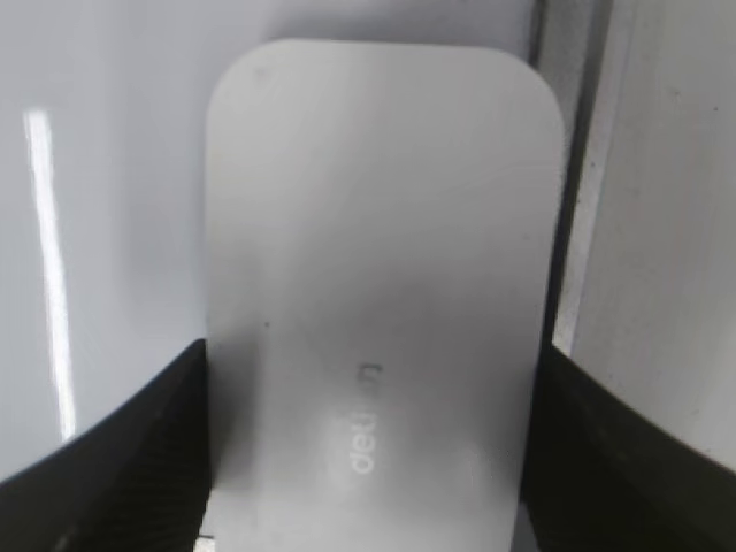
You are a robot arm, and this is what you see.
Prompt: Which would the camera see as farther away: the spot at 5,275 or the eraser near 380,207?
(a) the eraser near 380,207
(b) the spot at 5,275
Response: b

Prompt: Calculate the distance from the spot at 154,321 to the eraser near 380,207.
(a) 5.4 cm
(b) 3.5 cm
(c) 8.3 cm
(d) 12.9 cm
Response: c

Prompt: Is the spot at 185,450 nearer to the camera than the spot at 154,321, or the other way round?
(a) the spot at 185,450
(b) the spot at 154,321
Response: a

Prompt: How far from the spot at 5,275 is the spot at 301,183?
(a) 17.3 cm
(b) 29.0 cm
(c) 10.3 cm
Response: c

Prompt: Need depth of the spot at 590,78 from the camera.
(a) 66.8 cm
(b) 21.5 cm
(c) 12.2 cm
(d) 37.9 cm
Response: c

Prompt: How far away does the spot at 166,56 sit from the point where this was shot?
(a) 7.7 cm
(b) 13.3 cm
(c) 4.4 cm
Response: b

